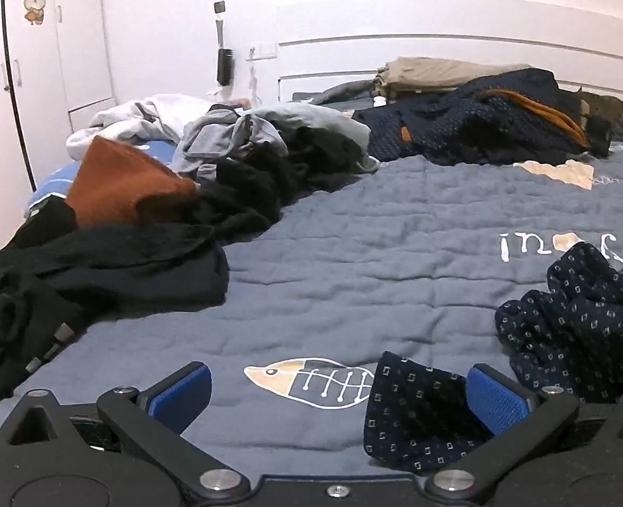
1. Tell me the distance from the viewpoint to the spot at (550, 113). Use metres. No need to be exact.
about 0.78 metres
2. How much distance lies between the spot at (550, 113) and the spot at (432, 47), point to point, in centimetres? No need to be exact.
about 90 centimetres
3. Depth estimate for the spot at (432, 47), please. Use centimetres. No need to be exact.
about 148 centimetres
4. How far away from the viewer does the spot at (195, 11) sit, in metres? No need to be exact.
about 1.75 metres
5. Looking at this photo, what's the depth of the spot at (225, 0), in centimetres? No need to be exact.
about 169 centimetres
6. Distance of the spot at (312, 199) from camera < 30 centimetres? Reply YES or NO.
NO
